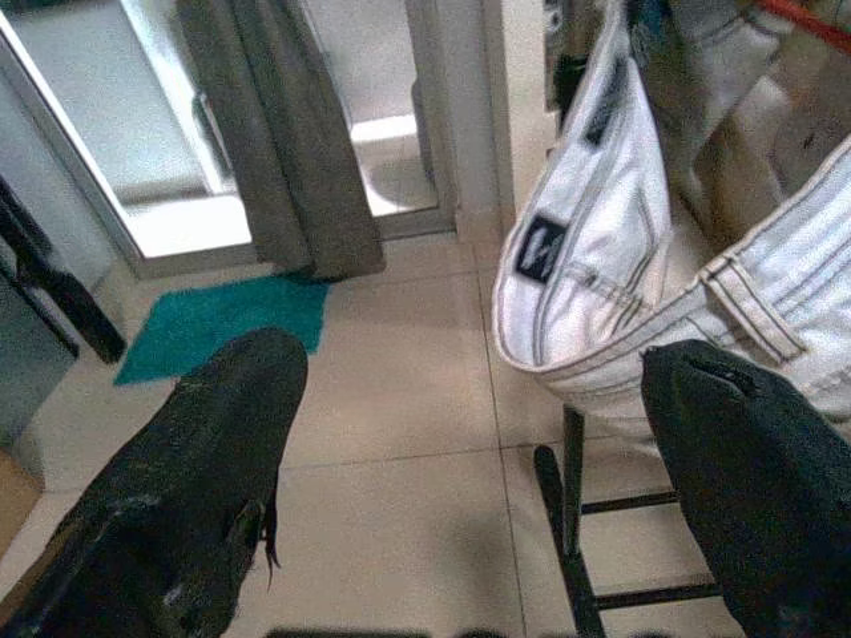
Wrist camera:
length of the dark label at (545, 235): 1.3 inches.
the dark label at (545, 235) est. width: 0.8 inches.
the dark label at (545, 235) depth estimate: 11.6 inches.
